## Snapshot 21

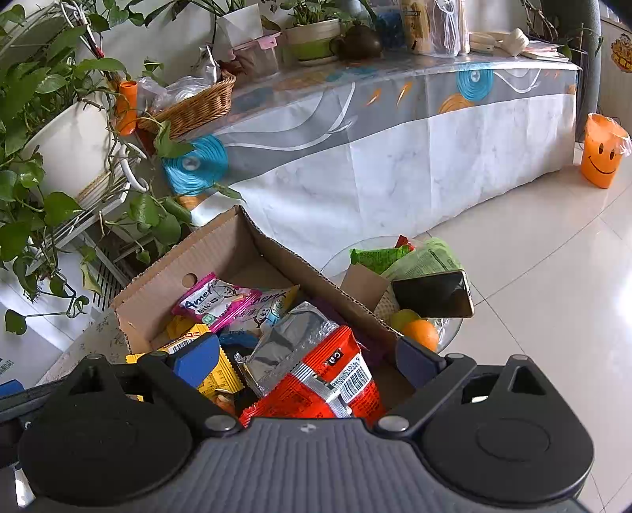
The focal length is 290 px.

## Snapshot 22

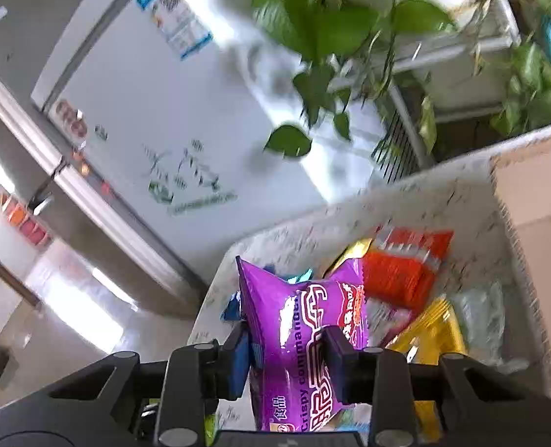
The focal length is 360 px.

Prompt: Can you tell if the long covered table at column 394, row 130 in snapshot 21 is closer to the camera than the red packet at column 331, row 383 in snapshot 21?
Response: No.

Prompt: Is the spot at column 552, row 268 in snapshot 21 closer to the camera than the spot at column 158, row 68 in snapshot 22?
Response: No.

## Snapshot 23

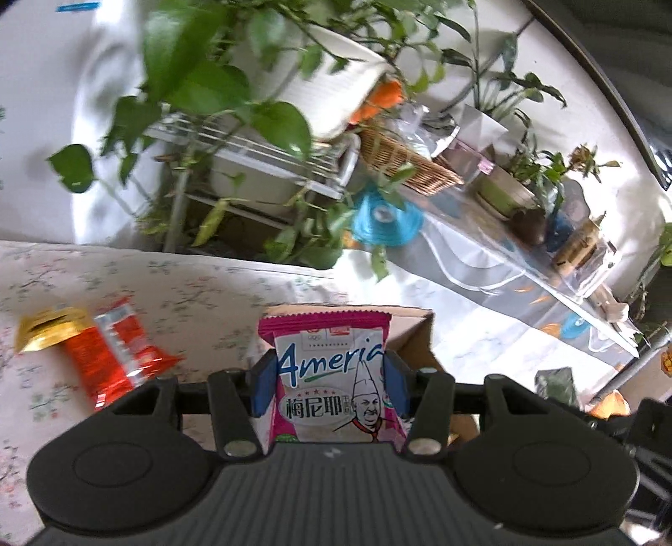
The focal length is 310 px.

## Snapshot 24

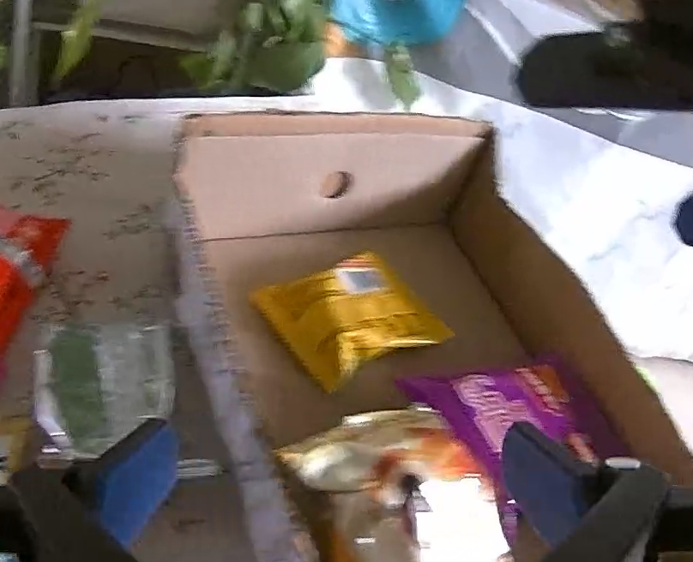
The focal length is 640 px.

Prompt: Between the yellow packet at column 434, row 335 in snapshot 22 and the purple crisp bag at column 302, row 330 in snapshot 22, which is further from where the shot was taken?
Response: yellow packet

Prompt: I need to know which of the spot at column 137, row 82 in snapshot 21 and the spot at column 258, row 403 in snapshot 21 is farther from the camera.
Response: spot at column 137, row 82 in snapshot 21

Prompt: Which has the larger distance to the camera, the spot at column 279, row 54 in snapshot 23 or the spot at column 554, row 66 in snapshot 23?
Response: spot at column 554, row 66 in snapshot 23

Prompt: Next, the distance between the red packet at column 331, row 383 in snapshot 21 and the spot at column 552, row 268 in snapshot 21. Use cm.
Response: 68.9

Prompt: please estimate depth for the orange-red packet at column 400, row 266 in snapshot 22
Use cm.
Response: 31.7

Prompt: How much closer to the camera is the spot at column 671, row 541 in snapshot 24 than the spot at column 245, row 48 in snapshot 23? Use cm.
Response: 13.2

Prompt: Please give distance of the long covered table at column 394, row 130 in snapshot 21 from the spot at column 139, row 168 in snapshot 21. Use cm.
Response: 44.1

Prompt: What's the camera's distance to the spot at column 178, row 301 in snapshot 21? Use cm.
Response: 31.8

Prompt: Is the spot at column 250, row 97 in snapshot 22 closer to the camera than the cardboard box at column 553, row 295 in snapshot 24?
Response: No.

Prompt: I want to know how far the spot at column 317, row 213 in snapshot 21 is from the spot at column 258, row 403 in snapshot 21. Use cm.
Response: 44.0

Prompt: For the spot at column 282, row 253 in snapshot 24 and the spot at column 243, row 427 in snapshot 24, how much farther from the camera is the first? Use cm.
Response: 12.7

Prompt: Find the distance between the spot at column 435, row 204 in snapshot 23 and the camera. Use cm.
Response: 48.8

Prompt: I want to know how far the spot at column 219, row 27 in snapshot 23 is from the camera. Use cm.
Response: 15.5

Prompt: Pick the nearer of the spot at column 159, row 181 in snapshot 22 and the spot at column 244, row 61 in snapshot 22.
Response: spot at column 244, row 61 in snapshot 22

